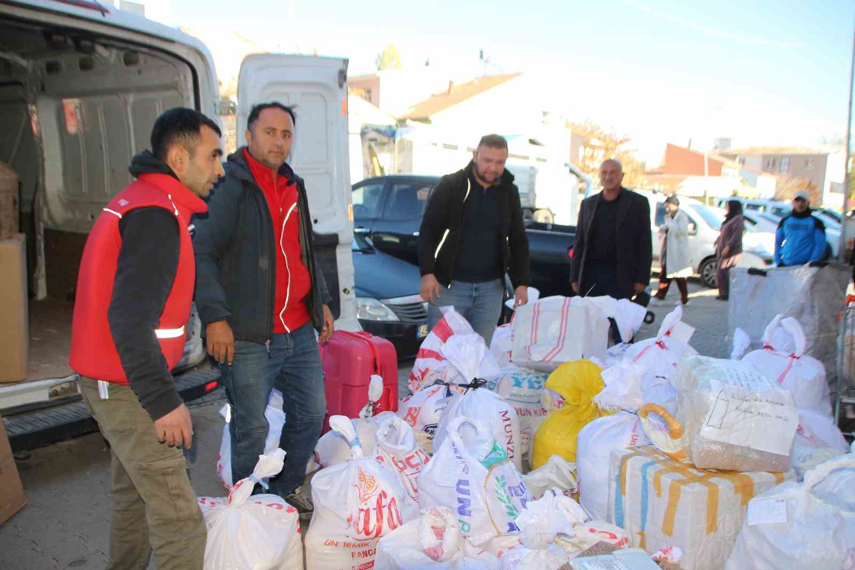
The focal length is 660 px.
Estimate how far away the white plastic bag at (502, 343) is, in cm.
457.8
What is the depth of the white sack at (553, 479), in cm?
321.1
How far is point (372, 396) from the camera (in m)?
3.457
